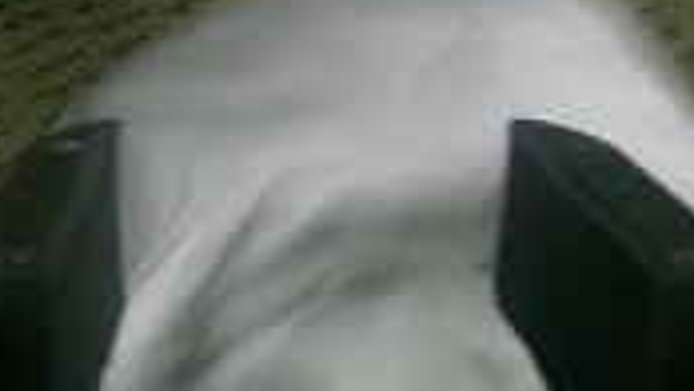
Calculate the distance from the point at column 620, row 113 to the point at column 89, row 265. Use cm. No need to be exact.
Somewhere around 18 cm.

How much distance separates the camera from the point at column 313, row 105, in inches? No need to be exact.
It's 9 in away.

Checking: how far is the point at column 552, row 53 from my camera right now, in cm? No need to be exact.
The point at column 552, row 53 sits about 24 cm away.

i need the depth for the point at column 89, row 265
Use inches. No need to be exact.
Roughly 3 in.

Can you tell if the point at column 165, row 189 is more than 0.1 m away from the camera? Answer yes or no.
Yes.

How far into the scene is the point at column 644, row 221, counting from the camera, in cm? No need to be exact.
Its depth is about 8 cm.

